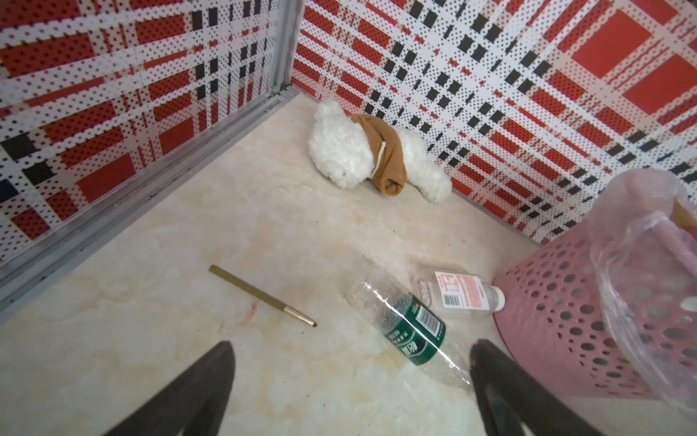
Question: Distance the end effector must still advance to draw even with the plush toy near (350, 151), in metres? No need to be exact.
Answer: 0.33 m.

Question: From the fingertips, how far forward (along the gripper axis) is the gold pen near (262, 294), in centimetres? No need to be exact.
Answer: 16 cm.

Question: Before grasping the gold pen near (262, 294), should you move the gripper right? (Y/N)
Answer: N.

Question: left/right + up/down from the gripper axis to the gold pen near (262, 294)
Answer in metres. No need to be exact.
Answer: Left: 0.11 m, down: 0.13 m.

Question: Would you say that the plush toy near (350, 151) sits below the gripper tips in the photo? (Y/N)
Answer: N.

